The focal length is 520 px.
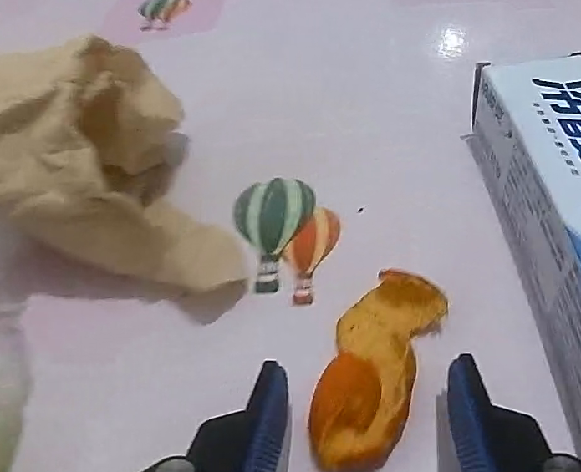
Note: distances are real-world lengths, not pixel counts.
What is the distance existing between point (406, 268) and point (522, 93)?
69mm

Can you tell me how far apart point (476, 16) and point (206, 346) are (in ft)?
0.691

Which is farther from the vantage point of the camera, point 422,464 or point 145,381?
point 145,381

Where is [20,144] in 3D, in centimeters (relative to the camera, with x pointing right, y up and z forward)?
(-8.3, 2.8, 14.1)

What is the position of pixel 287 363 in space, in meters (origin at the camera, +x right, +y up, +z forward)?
(-0.001, -0.037, 0.147)

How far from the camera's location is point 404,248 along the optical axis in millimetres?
163

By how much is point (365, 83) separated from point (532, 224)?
0.111 m

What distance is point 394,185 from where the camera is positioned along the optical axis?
180mm

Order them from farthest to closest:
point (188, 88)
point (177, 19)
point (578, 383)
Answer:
point (177, 19) → point (188, 88) → point (578, 383)

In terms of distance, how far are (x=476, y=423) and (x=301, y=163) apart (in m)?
0.127

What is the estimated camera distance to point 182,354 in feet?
0.511

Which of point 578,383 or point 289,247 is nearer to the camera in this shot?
point 578,383

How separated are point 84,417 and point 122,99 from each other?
0.102 meters

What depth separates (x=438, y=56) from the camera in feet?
0.731

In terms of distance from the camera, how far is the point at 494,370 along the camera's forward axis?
13.1 cm

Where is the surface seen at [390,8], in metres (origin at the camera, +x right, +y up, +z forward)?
(0.052, 0.125, 0.258)

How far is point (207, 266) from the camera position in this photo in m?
0.159

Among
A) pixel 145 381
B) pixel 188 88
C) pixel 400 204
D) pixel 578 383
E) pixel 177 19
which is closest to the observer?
pixel 578 383

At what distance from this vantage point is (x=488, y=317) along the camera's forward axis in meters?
0.141

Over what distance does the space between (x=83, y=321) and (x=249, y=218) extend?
7.1cm

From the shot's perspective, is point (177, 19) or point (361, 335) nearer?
point (361, 335)

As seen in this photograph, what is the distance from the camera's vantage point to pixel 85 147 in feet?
0.450

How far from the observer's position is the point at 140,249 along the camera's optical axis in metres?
0.154
